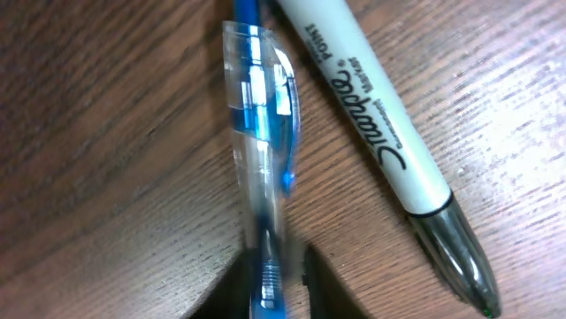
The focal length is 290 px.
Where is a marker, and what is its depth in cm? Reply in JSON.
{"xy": [323, 19], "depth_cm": 5.7}
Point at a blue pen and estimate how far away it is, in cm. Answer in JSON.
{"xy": [262, 97], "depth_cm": 7.1}
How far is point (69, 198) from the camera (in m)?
0.092
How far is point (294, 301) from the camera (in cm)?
10.5
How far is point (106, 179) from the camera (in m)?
0.088
